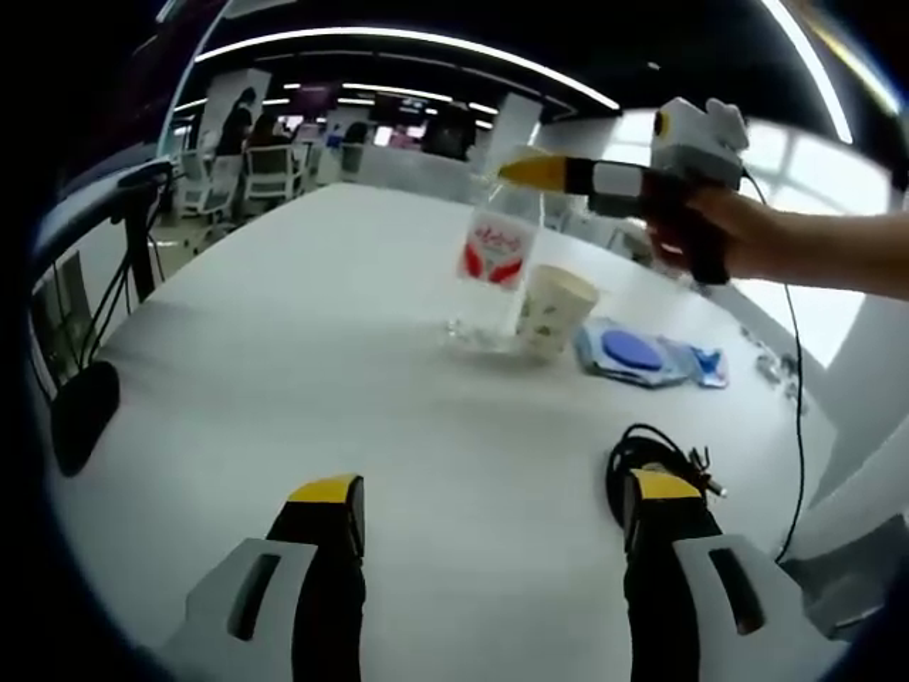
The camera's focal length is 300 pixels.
Prompt: Which of the flat packet near <646, 355> and the paper cup near <554, 313> is the camera farther from?
Response: The flat packet is more distant.

Prompt: What depth would a depth sensor at the camera report for the white table near <284, 370>?
Response: Roughly 18.6 centimetres.

Prompt: Edge to edge, how wide is the paper cup near <554, 313>?
Response: Something like 5.4 centimetres.

Prompt: Can you measure the paper cup near <554, 313> to the white table near <284, 370>?
Response: ~22.7 centimetres

